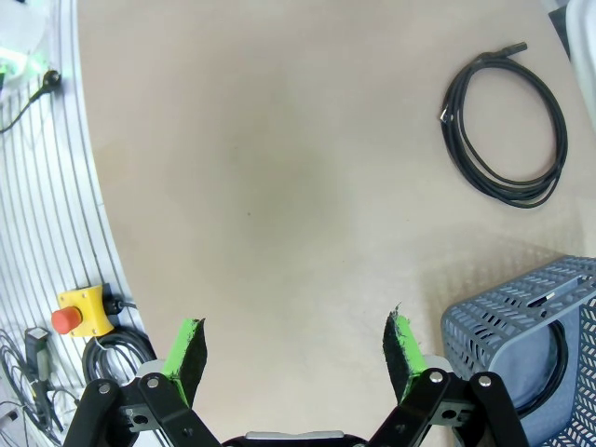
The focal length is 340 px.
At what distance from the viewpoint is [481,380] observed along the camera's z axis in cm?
8.2

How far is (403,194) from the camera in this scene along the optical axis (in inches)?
12.34

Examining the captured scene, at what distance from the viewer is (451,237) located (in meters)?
0.32

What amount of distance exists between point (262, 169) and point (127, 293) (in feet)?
1.06

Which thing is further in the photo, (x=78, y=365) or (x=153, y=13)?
(x=78, y=365)

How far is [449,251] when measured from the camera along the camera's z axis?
12.44 inches

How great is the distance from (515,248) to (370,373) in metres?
0.21

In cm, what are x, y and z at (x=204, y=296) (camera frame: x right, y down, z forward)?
(-9.4, 6.7, 32.7)

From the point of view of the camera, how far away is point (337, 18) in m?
0.30

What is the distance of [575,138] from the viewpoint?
0.30 m

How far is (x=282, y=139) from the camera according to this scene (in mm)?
313

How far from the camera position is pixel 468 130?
0.31 meters

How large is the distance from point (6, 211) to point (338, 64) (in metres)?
0.64

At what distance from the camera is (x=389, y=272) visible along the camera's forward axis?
12.58 inches

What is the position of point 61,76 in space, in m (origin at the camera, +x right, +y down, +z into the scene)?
(-0.420, -0.274, 0.450)

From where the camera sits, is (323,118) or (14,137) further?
(14,137)

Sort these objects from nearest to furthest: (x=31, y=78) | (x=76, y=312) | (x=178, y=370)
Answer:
(x=178, y=370) → (x=76, y=312) → (x=31, y=78)

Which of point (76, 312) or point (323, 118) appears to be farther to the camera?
point (76, 312)

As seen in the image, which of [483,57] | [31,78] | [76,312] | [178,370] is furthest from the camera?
[31,78]

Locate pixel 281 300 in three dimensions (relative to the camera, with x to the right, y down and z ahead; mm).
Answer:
(-15, 69, 325)

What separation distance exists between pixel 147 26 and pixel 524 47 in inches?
17.02

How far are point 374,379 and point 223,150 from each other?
283 millimetres

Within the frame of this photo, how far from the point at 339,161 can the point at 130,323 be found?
1.345ft
